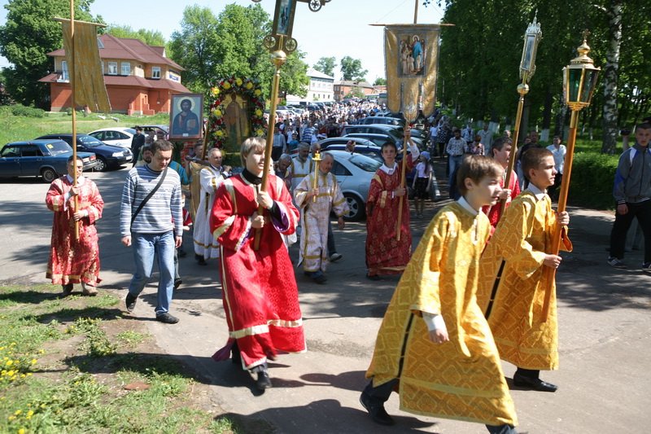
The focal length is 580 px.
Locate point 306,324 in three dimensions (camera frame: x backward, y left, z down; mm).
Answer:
(-6367, 208, 1170)

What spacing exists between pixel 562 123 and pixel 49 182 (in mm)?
21651

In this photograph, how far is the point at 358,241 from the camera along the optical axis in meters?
10.9

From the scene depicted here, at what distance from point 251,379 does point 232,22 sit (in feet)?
211

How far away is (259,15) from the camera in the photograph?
6981 cm

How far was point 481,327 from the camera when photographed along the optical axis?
3660 mm

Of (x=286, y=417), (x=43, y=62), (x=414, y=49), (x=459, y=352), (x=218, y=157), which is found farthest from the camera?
(x=43, y=62)

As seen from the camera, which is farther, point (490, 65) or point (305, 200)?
point (490, 65)

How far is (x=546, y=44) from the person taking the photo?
545 inches

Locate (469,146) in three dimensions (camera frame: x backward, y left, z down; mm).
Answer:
(-19266, -4761, -2307)

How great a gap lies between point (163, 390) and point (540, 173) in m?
3.35

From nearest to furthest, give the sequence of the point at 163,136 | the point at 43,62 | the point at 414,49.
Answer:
the point at 414,49, the point at 163,136, the point at 43,62

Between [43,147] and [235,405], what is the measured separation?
20.1 m

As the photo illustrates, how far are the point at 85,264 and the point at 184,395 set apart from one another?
3365mm

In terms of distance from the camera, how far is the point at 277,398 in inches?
179

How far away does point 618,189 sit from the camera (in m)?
8.53

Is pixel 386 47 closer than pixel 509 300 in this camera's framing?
No

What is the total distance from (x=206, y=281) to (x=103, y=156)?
17857 millimetres

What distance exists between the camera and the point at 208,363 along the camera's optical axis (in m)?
5.23

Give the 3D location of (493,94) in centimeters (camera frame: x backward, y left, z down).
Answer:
(-3006, -864, -628)

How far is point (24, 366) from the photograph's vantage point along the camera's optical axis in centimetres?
503

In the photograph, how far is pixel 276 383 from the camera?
15.8 feet

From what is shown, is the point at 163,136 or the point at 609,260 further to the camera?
the point at 163,136
